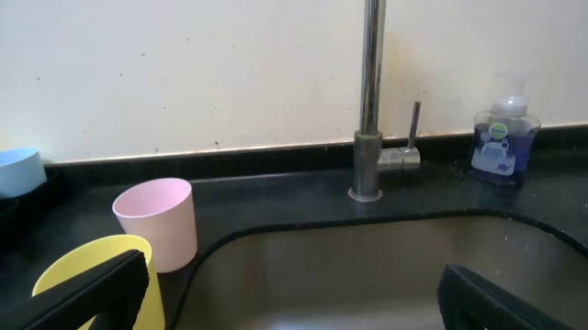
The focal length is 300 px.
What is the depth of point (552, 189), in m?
0.440
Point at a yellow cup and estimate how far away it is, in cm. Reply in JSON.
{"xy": [103, 248], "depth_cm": 24.7}
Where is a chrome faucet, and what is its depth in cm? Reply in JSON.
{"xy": [374, 159], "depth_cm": 41.4}
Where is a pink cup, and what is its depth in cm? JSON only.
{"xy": [145, 204], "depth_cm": 33.3}
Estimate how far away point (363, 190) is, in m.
0.436
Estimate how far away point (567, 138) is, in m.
0.527
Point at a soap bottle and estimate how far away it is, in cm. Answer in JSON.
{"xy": [505, 128], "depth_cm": 42.6}
